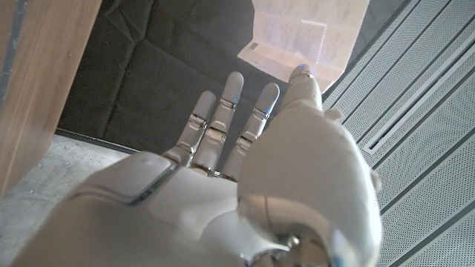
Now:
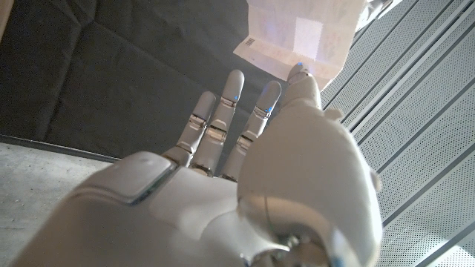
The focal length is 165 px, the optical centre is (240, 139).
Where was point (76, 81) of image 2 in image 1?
[128, 88]
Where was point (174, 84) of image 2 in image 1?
[204, 89]
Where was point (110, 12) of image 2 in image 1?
[156, 31]
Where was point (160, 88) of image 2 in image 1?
[193, 93]
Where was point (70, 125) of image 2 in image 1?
[121, 126]
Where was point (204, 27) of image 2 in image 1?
[232, 37]
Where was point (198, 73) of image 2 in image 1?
[226, 78]
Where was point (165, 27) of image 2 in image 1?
[199, 40]
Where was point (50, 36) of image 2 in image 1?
[113, 54]
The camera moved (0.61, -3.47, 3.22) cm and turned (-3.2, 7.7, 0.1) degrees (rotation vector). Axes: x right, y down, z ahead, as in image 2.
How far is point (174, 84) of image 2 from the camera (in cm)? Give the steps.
In image 1: (204, 89)
Lens distortion: small
With the camera's turn undone = (204, 89) rotated by (3.2, -7.7, -0.1) degrees = (179, 77)
Shift in y = 77 - 84 = -7 px, too small to triangulate
Depth ~ 54.4 cm
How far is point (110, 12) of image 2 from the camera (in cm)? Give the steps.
In image 1: (156, 31)
Lens distortion: small, but non-square pixels can throw off triangulation
Depth ~ 39.4 cm
